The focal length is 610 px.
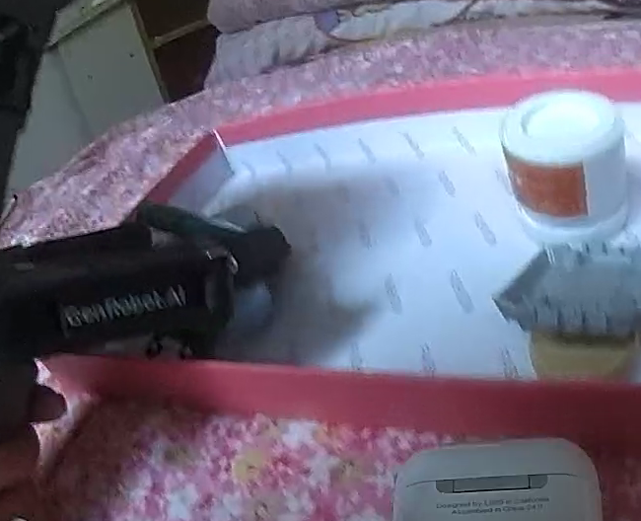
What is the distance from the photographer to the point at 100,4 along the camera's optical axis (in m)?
1.475

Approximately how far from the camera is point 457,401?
0.146 m

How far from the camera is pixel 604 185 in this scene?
0.180m

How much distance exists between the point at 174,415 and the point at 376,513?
98 mm

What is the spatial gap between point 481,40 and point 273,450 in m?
0.468

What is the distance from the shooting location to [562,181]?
179 millimetres

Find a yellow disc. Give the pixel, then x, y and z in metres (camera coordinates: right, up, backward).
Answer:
(584, 357), at (0.071, -0.025, -0.152)

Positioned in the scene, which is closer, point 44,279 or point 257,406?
point 44,279

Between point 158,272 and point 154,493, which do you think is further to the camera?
point 154,493

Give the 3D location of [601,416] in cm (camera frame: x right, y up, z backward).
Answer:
(6.5, -3.6, -12.7)

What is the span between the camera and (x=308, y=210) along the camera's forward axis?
0.296 meters

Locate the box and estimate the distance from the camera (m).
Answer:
[402,396], 0.155 m

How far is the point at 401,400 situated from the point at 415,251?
8.9 cm

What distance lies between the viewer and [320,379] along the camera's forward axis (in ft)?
0.543

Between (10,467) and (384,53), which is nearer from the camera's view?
(10,467)

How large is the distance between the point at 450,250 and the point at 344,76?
352mm

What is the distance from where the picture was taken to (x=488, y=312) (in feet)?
0.635

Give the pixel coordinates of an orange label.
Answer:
(568, 163)

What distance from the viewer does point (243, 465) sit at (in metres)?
0.189

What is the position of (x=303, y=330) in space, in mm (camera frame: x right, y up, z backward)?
(-6, -25, -226)
